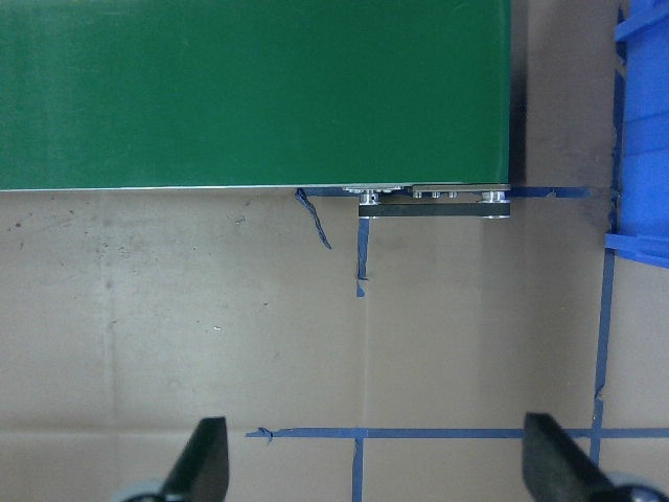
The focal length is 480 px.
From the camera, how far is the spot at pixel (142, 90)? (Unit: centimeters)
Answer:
I'd say 38.2 centimeters.
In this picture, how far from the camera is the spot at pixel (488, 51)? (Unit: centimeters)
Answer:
38.1 centimeters, roughly.
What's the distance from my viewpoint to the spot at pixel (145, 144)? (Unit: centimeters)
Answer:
The camera is 38.5 centimeters from the spot at pixel (145, 144).
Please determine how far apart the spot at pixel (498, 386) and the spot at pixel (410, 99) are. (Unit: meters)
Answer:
Somewhere around 0.289 meters.
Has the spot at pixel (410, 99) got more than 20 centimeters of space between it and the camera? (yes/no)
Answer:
yes
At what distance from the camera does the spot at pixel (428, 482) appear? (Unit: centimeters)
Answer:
About 48.7 centimeters.
